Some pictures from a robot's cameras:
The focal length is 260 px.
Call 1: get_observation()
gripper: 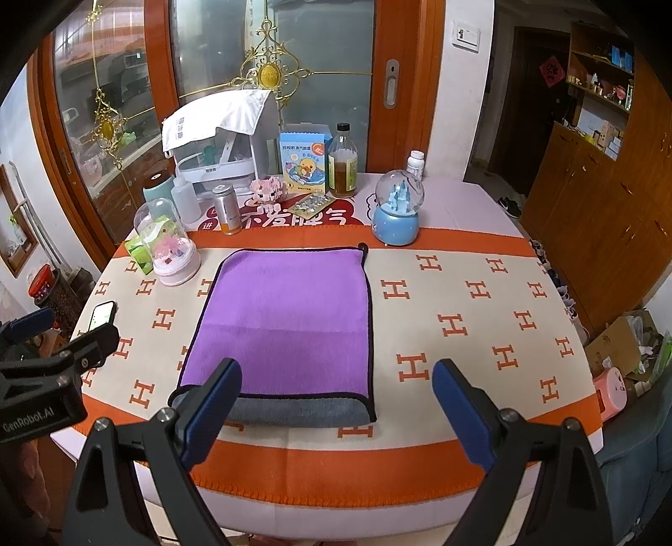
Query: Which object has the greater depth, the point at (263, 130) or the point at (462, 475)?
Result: The point at (263, 130)
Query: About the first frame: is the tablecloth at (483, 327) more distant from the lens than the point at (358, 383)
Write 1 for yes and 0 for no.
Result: 1
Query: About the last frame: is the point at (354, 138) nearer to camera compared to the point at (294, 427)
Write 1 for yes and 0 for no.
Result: 0
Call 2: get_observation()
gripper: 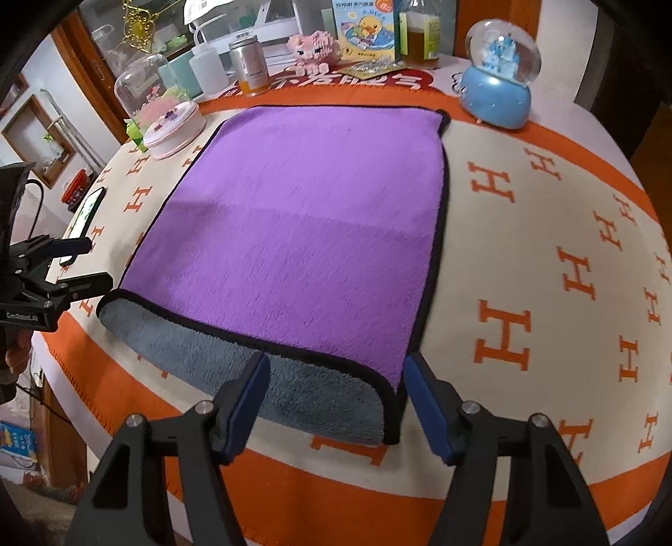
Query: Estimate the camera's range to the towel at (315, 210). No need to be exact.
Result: 20 cm
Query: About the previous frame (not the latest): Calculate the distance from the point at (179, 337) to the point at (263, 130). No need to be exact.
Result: 57 cm
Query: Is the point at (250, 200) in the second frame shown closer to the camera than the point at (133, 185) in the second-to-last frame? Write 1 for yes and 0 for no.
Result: 1
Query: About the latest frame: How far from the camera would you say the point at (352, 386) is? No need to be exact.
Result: 14 cm
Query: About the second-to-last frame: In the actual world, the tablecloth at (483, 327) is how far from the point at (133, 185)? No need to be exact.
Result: 136 cm
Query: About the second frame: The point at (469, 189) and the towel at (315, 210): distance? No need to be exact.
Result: 14 cm
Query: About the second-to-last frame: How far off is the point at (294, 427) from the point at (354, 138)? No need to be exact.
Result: 79 cm
